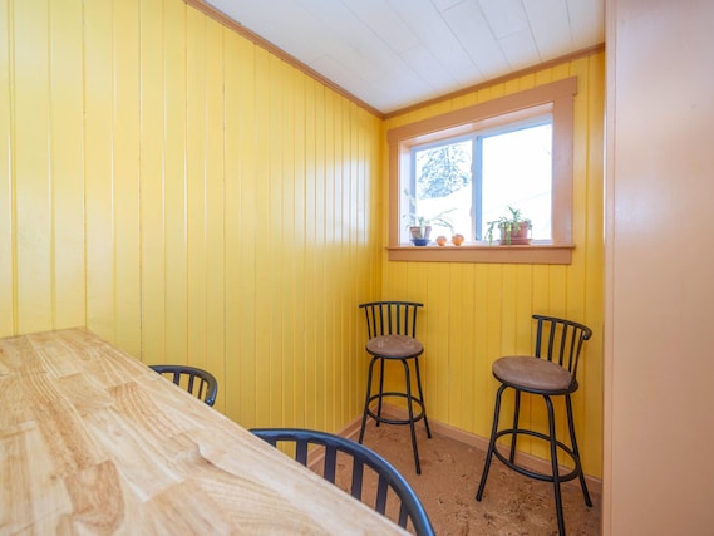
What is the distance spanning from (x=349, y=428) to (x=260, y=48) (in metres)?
2.45

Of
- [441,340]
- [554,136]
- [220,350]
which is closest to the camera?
[220,350]

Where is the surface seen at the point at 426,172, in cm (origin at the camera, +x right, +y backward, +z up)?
(56, -254, 79)

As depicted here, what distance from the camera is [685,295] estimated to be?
1003 mm

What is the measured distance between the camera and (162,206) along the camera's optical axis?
125 cm

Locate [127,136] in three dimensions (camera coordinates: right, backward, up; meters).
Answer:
(-0.89, -1.15, 0.51)

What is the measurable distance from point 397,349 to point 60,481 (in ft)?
5.61

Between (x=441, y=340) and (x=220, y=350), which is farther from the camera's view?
(x=441, y=340)

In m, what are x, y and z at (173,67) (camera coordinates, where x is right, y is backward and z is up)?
(-0.78, -1.28, 0.86)

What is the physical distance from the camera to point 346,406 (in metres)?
2.21

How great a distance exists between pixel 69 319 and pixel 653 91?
2.11 meters

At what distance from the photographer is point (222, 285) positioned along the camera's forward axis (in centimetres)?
146

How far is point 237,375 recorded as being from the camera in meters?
1.52

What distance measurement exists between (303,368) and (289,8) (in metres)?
1.88

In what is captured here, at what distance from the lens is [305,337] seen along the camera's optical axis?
1.90 m

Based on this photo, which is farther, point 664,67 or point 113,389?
point 664,67

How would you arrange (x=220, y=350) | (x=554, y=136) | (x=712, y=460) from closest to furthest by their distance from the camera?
(x=712, y=460)
(x=220, y=350)
(x=554, y=136)

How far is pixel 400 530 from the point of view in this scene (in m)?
0.35

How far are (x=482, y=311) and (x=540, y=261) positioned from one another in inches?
18.7

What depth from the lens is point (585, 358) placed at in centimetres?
177

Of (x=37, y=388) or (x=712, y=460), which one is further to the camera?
(x=712, y=460)

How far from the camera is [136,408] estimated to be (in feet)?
1.82

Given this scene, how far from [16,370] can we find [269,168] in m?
1.29
